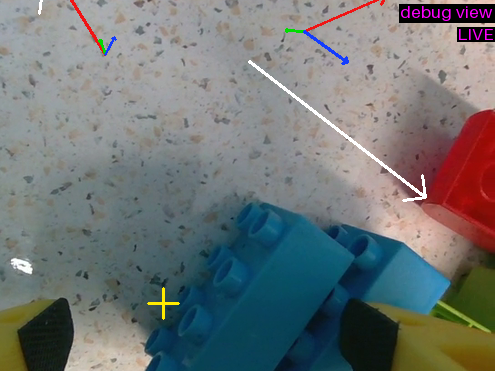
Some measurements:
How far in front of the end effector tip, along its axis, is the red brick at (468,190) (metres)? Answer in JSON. {"value_m": 0.03}
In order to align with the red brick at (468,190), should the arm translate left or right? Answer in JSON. {"value": "right"}
